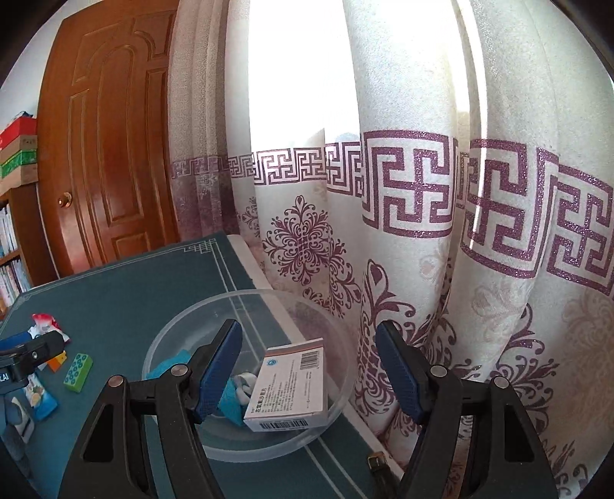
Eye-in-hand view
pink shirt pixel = No pink shirt in this image.
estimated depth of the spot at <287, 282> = 37.1 cm.
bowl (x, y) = <184, 326>
